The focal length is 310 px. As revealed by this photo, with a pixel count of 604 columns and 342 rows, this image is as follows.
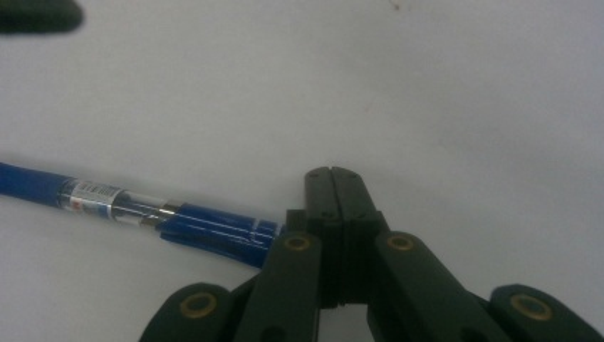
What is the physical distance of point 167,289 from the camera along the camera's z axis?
0.115m

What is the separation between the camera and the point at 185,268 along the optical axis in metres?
0.107

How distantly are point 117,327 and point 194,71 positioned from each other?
0.329 ft

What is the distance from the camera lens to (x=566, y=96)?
0.382ft

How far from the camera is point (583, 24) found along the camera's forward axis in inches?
4.71

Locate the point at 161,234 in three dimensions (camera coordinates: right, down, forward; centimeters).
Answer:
(-5.1, 2.3, 11.4)

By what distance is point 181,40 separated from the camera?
124 mm

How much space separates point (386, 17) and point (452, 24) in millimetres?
26

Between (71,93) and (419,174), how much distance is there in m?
0.140

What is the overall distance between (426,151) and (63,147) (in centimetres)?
14.0

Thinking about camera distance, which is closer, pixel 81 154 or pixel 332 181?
pixel 332 181

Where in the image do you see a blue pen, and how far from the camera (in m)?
[207,227], 0.093 m

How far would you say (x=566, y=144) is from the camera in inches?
4.51

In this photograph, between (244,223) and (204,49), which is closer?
(244,223)

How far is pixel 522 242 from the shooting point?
0.366 feet

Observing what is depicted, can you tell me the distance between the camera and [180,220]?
0.361 feet

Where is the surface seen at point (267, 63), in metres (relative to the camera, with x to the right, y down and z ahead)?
(-0.013, -0.042, 0.121)
